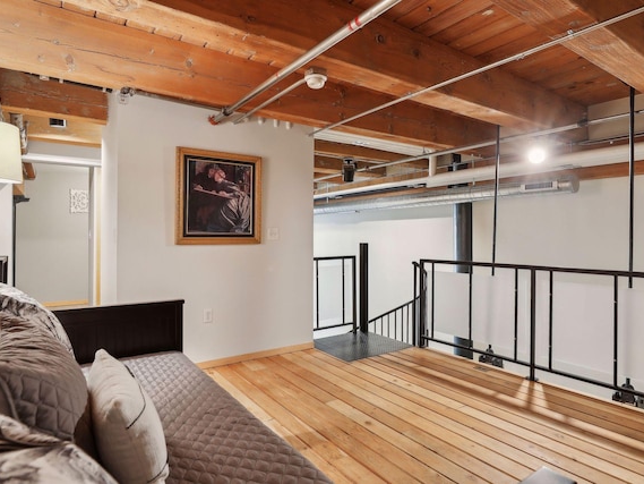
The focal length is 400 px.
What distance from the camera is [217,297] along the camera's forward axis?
362 cm

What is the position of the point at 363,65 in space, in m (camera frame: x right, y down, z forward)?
(0.25, -1.05, 2.39)

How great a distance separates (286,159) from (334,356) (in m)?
1.96

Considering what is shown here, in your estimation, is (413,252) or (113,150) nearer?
(113,150)

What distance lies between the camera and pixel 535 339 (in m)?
3.08

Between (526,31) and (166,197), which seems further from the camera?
(166,197)

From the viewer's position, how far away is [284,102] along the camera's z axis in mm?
3303

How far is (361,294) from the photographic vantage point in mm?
4942

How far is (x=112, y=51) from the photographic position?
263 cm

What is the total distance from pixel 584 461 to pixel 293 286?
2.67 meters

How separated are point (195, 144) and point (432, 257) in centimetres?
421

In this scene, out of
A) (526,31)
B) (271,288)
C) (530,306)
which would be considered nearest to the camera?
(526,31)

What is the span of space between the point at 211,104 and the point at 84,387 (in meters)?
2.99

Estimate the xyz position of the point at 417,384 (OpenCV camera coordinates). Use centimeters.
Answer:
(73, 109, 306)

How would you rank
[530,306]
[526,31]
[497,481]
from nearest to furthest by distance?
1. [497,481]
2. [526,31]
3. [530,306]

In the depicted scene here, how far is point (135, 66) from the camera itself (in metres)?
2.72

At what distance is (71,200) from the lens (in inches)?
263

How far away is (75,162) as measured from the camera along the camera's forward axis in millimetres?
4574

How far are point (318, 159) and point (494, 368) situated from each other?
3900 millimetres

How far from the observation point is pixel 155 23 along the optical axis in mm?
1992

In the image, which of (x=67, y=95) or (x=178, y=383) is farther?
(x=67, y=95)

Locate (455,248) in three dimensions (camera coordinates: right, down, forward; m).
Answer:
(1.86, 0.10, 5.55)

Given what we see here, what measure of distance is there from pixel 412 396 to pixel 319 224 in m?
7.07
